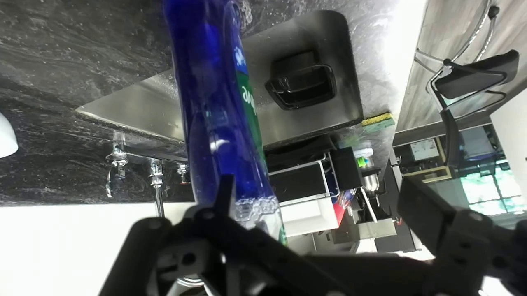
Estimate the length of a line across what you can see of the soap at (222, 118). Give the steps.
Actual size ≈ 4.9 cm
Endpoints: (184, 127), (255, 112)
Apparent size = √((255 - 184)² + (127 - 112)²) = 73 px
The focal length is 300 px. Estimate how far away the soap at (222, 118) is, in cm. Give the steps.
Depth = focal length · actual size / apparent size = 300 · 4.9 / 73 = 20.1 cm
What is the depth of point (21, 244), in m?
0.448
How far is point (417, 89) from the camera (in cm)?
325.0
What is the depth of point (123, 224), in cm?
63.6
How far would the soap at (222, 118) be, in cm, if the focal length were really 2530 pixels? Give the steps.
Depth = focal length · actual size / apparent size = 2530 · 4.9 / 73 = 169.8 cm
